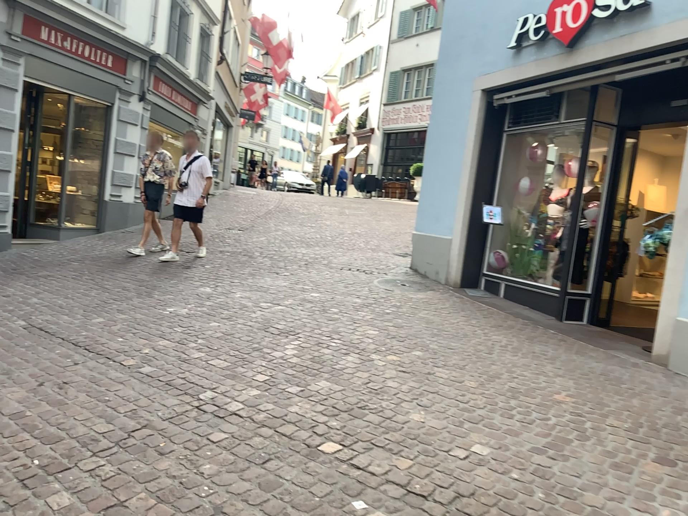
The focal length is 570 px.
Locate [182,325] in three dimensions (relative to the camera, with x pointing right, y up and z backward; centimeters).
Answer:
(-131, -56, -482)

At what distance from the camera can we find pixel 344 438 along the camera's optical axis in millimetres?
2842

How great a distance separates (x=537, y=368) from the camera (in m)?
4.14

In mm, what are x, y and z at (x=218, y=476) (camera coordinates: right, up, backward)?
(-516, -929, -2453)

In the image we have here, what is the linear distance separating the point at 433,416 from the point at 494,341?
72.4 inches

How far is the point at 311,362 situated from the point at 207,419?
1100 mm

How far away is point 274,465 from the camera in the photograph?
8.39 feet

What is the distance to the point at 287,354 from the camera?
4125mm

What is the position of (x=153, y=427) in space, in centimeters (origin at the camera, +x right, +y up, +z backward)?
(-93, -85, -289)

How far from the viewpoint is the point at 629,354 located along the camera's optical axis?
4727 millimetres

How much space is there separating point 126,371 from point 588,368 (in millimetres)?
3247

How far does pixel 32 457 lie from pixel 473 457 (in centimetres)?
201

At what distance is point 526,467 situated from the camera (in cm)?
262

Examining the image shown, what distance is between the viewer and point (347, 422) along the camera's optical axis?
3.03 metres

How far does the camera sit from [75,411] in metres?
3.05

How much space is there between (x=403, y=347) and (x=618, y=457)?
1.92 m

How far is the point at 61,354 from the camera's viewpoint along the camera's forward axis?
3.95 m
